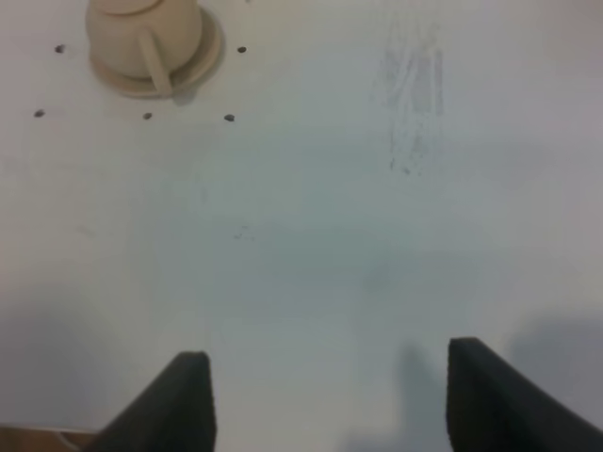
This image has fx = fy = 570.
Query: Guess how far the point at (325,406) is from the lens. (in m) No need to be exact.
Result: 0.34 metres.
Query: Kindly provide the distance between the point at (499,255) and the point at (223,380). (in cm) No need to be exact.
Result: 19 centimetres.
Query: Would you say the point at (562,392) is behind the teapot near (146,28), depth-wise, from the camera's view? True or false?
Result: False.
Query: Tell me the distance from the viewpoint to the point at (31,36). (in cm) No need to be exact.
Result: 48 centimetres.
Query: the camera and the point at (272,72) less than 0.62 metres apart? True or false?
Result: True.
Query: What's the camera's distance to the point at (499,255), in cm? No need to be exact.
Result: 37 centimetres.
